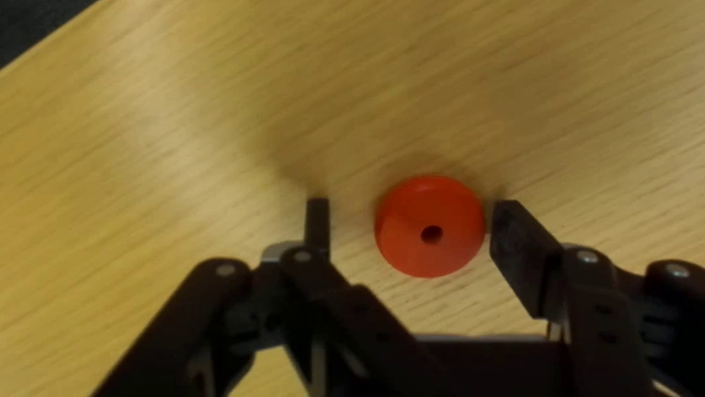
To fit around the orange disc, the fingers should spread 1.5 inches.
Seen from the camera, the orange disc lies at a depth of 6.2 inches.
